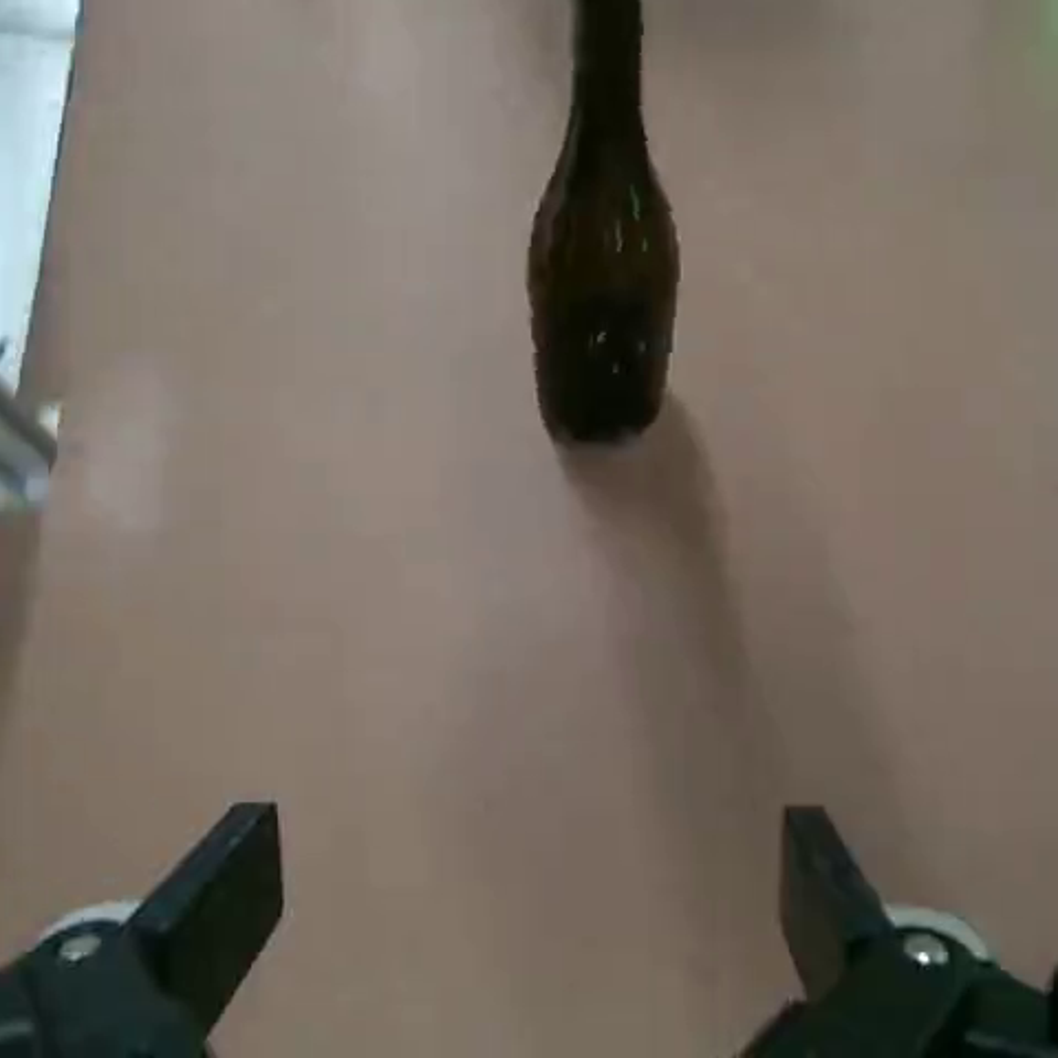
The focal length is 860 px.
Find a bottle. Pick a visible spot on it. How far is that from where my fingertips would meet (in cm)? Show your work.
Where the fingertips would meet: pixel (536, 818), depth ≈ 15.6 cm
Bottle: pixel (602, 285), depth ≈ 45.0 cm
Forward = object depth - fingertip depth = 45.0 - 15.6 = 29.4 cm
Right of the fingertips ≈ 2.0 cm
Down from the fingertips ≈ -18.5 cm
Straight-line distance = √(forward² + right² + down²) = √(29.4² + 2.0² + (-18.5)²) = 34.8 cm
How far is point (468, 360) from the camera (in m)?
0.596
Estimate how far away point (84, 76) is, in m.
0.739
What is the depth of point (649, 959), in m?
0.428
